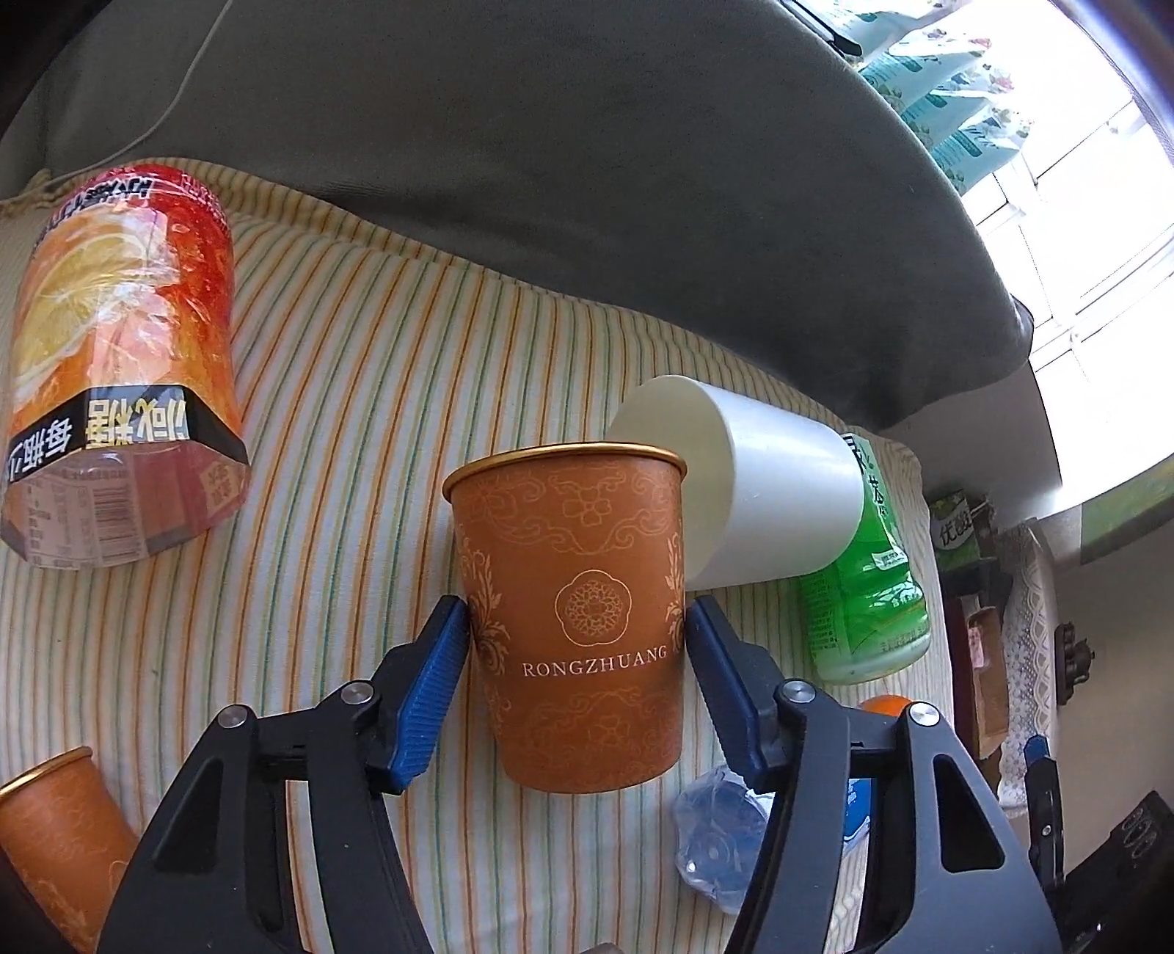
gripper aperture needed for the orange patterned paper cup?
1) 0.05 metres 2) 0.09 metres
1
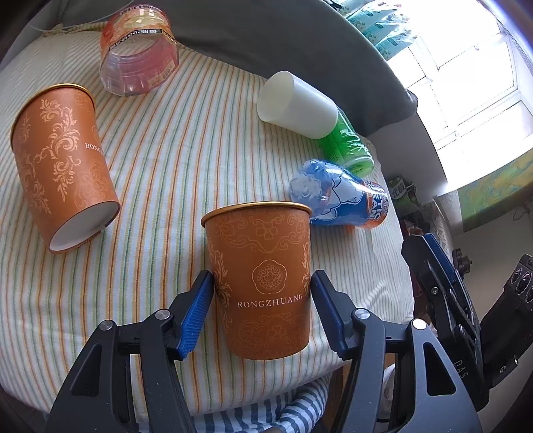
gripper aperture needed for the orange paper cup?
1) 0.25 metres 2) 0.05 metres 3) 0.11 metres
2
